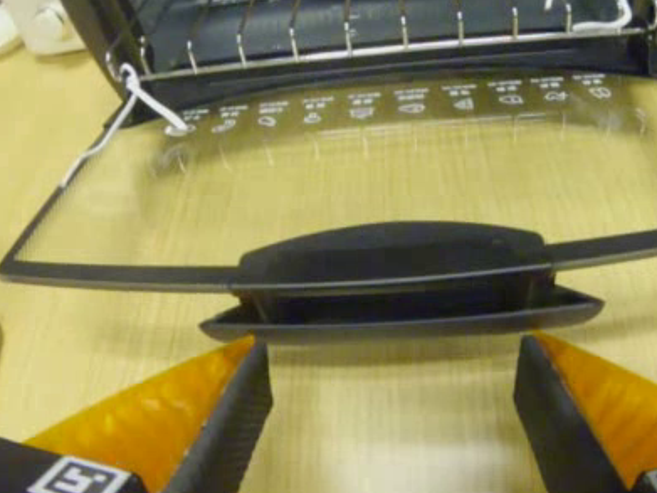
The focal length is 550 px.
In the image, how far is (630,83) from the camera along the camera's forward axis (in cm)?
23.7

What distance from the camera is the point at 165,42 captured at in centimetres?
26.2

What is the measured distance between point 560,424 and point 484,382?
0.243 ft

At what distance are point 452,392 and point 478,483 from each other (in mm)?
38

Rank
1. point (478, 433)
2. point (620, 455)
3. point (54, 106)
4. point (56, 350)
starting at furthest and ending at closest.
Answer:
point (54, 106) > point (56, 350) > point (478, 433) > point (620, 455)

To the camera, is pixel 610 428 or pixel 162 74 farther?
pixel 162 74

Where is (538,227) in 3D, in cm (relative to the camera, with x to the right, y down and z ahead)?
(8.3, -0.7, 21.0)

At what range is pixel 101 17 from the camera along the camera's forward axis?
0.731ft

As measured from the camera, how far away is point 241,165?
26.7cm

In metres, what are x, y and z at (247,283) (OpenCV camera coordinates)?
(-0.021, 0.011, 0.144)

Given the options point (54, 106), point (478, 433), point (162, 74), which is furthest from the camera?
point (54, 106)

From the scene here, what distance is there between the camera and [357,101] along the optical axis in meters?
0.276

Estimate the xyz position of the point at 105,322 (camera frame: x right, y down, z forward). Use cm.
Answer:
(-9.5, 4.0, 22.1)

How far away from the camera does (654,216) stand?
7.82 inches

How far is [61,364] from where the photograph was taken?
0.208 meters

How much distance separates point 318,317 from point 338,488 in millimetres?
66

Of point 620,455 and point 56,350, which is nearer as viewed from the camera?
point 620,455

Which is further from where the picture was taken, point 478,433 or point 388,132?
point 388,132

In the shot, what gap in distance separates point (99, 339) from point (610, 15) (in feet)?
0.913

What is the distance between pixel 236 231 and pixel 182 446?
0.488 ft

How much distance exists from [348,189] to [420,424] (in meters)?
0.123

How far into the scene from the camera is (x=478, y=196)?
0.226 meters

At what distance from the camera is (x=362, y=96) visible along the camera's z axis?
277mm
